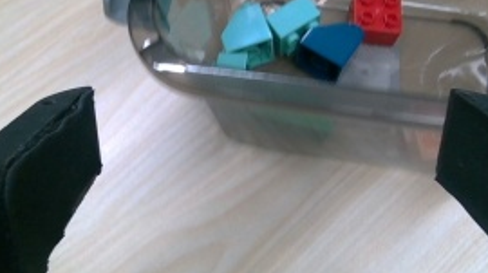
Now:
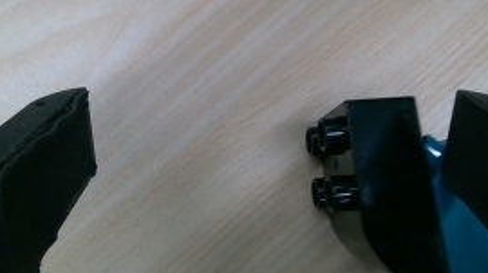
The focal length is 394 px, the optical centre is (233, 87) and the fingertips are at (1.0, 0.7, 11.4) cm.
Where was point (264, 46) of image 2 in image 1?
[309, 265]
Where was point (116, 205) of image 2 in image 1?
out of view
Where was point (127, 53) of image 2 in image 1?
[225, 270]
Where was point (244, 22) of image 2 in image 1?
[296, 248]
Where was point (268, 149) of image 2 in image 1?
out of view
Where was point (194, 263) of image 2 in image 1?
out of view
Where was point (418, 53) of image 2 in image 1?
[407, 270]
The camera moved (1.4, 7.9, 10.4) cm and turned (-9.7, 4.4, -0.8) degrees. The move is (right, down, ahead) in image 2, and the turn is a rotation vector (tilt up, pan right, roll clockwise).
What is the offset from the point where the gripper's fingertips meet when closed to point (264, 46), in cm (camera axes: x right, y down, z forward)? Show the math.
Same point in image 1: (309, 265)
Lens distortion: small
With the camera's turn undone = (309, 265) rotated by (9.7, -4.4, 0.8) degrees = (273, 189)
Shift in y = 189 − 46 = 143 px
Pixels from centre = 189 − 87 = 102 px
Depth = (focal length × move down − pixels from centre × move ahead) / shift = (394 × 7.9 − 102 × 10.4) / 143 = (3112.6 − 1060.8) / 143 = 2051.8 / 143 = 14.3 cm
Right of the camera = (x − centre x) × depth / focal length = (264 − 233) × 14.3 / 394 = 1.1 cm
Down from the camera = (y − centre y) × depth / focal length = (46 − 87) × 14.3 / 394 = -1.5 cm
Offset = (right, down, depth) − fingertips = (1.1, -1.5, 14.3) − (1.0, 0.7, 11.4) = (0.1, -2.2, 2.9) cm
Is that point where the fingertips would close? no
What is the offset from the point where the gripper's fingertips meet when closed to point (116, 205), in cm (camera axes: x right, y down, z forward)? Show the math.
Same point in image 1: out of view, so can't triangulate
Depth by eye ≈ 12.6 cm
Right of the camera = (x − centre x) × depth / focal length = (116 − 233) × 12.6 / 394 = -3.7 cm
Down from the camera = (y − centre y) × depth / focal length = (205 − 87) × 12.6 / 394 = 3.8 cm
Offset = (right, down, depth) − fingertips = (-3.7, 3.8, 12.6) − (1.0, 0.7, 11.4) = (-4.7, 3.1, 1.2) cm
Is that point where the fingertips would close? no
